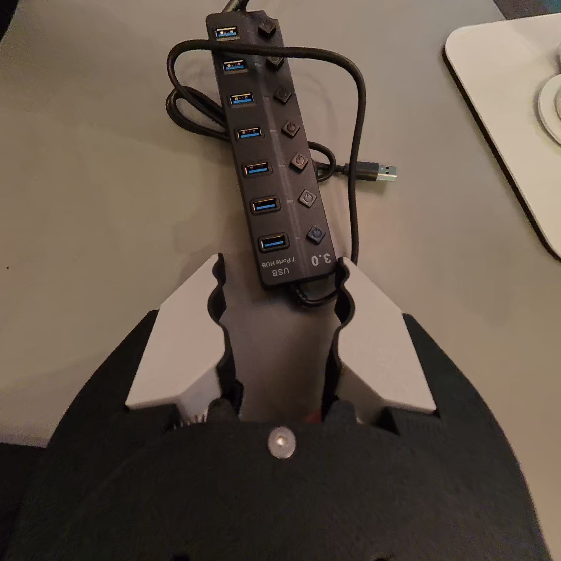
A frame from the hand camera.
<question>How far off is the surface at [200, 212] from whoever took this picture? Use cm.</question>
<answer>16.2 cm</answer>
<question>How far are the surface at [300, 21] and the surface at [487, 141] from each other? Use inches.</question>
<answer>7.4 in</answer>
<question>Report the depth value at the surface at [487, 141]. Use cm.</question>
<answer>18.4 cm</answer>
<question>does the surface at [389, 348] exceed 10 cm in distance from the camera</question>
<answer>nope</answer>
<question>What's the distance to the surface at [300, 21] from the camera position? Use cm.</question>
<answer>20.7 cm</answer>
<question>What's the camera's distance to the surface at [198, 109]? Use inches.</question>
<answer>6.6 in</answer>
